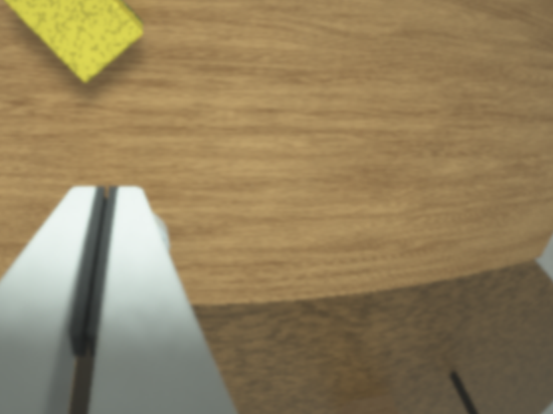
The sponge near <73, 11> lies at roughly 0.291 m from the camera.
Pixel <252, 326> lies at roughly 1.671 m from the camera.
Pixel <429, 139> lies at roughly 0.515 m from the camera.
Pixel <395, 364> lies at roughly 2.194 m from the camera.
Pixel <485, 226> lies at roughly 0.652 m from the camera.
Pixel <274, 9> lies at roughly 0.373 m from the camera.
